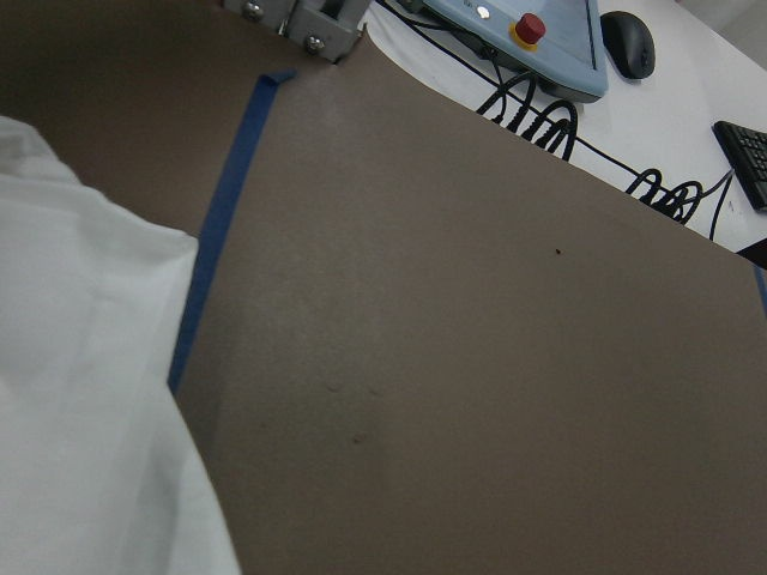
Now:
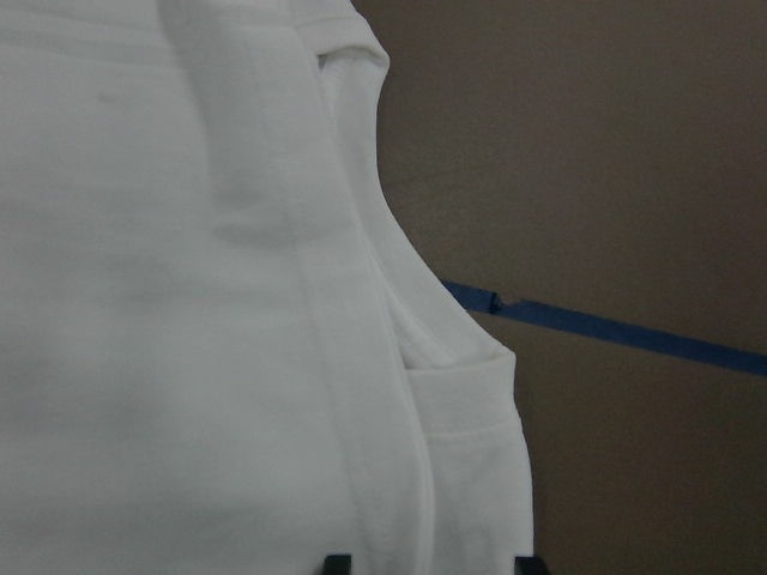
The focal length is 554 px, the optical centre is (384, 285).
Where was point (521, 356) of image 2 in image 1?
out of view
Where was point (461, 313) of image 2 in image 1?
out of view
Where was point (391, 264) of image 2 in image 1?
out of view
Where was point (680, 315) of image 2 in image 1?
out of view
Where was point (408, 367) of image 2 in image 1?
out of view
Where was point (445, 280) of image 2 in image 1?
out of view
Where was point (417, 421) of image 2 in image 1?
out of view
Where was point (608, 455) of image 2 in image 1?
out of view
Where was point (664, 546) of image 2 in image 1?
out of view
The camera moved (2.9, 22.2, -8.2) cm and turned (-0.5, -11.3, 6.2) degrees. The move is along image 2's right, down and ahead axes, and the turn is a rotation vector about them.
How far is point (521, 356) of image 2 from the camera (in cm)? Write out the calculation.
Same point in image 1: out of view, so can't triangulate
Depth by eye ≈ 20.5 cm
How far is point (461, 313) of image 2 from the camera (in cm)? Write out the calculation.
Same point in image 1: out of view, so can't triangulate
Depth by eye ≈ 20.0 cm
